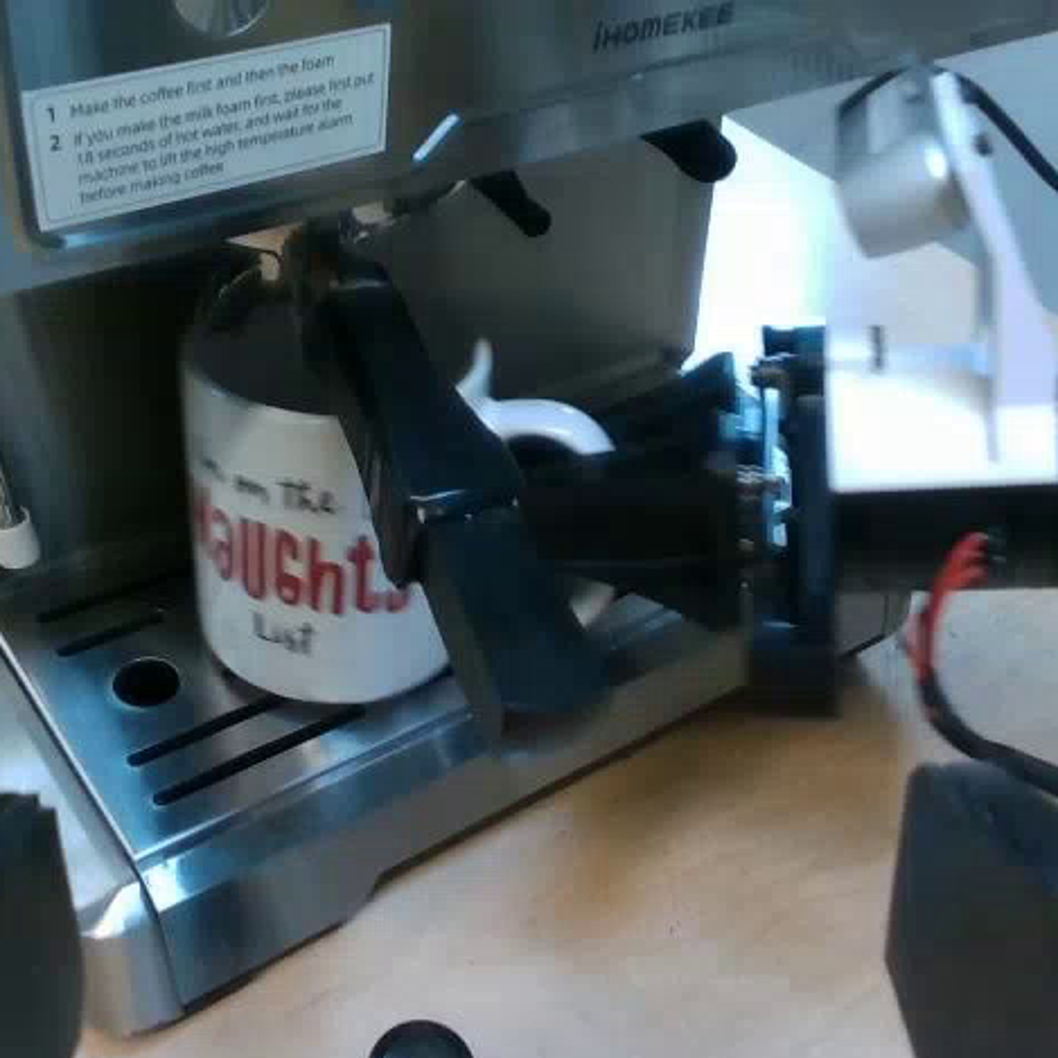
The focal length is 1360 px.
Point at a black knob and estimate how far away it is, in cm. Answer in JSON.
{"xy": [420, 1050], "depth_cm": 30.8}
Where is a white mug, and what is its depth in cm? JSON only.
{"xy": [301, 614], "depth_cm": 36.9}
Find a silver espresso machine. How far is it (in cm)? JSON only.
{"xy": [1, 190], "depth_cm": 22.0}
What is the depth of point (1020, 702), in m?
0.501
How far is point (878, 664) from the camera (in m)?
0.509
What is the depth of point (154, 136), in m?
0.230
